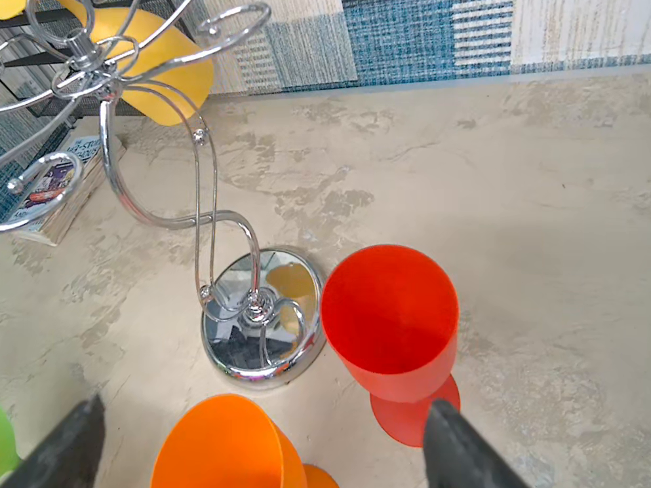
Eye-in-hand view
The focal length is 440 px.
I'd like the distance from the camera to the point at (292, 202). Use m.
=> 0.574 metres.
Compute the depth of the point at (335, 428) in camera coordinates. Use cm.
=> 42.6 centimetres.
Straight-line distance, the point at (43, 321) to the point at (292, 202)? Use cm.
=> 37.3 centimetres.
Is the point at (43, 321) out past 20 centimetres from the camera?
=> Yes.
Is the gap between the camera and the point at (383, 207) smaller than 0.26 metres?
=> No.
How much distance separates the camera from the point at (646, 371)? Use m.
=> 0.401 metres.
